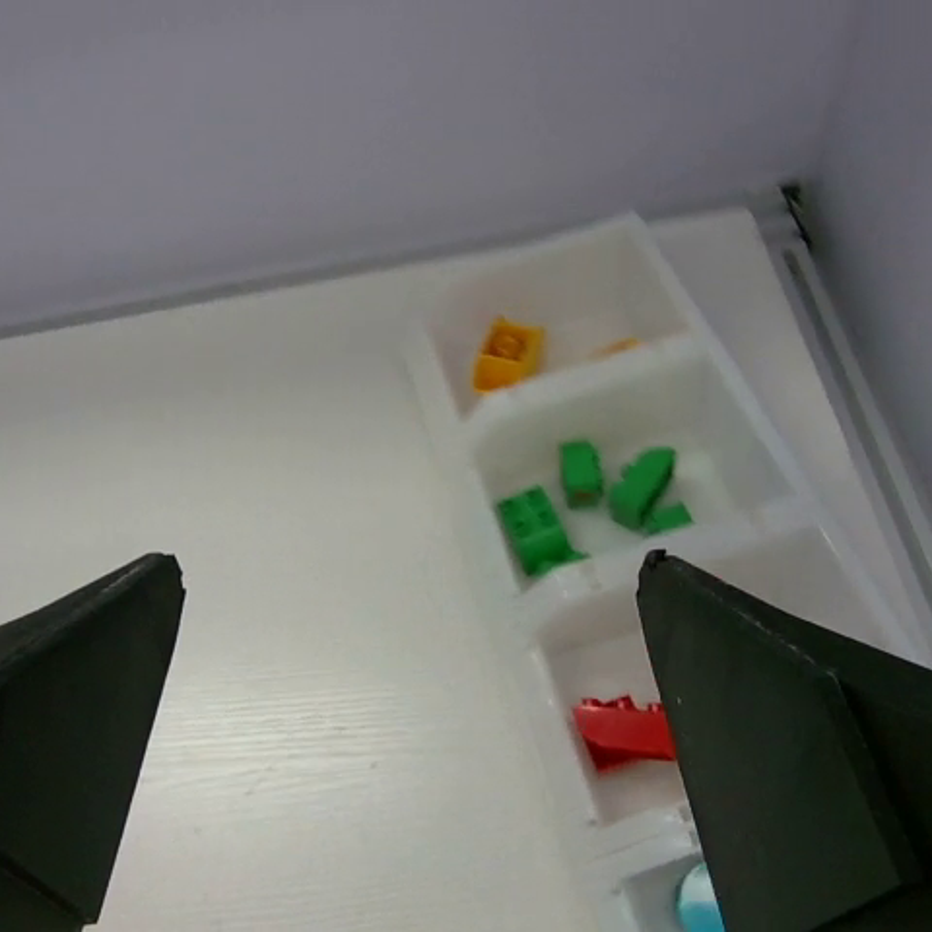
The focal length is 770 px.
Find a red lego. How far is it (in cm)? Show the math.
Position in the image: (620, 732)
Endpoints: (617, 697), (629, 762)
Size in the image = sqrt((629 - 617)**2 + (762 - 697)**2) = 66 px
True size ~ 3.1 cm
Depth = focal length * true size / size in the image = 770 * 3.1 / 66 = 36.2 cm
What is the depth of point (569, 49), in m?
0.525
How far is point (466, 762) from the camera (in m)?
0.422
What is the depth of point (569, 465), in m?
0.470
